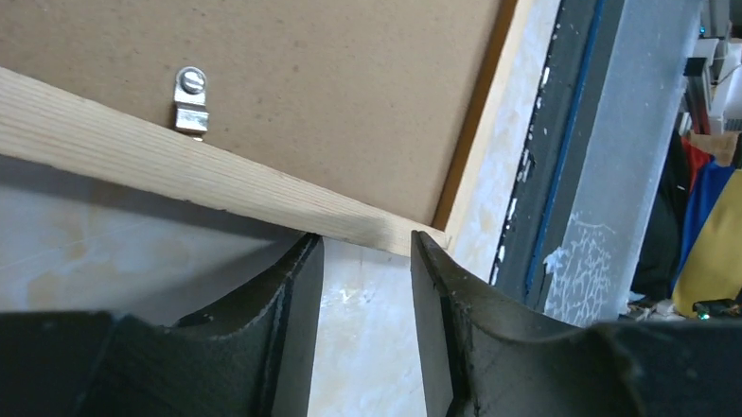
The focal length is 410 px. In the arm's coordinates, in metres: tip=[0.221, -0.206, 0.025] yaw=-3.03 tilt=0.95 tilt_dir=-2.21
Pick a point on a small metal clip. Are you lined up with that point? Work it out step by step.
Small metal clip: pixel (191, 80)
Where the gripper would land if it went straight down: (354, 238)
Error right in the image ≈ -0.052 m
Error up in the image ≈ 0.056 m
Image right, in the arm's axes = (cos(yaw), sin(yaw)) = (cos(-3.03), sin(-3.03)) = (-0.994, -0.111)
Image up, in the arm's axes = (-sin(yaw), cos(yaw)) = (0.111, -0.994)
Move = error right × image right + error up × image up = -0.052 × (-0.994, -0.111) + 0.056 × (0.111, -0.994) = (0.058, -0.050) m
New position = tip + move = (0.221, -0.206) + (0.058, -0.050) = (0.279, -0.256) m
Distance to move = √(0.058² + (-0.050)²) = 0.077 m
Lined up (within 0.02 m)? 0.077 ≥ 0.02, so no
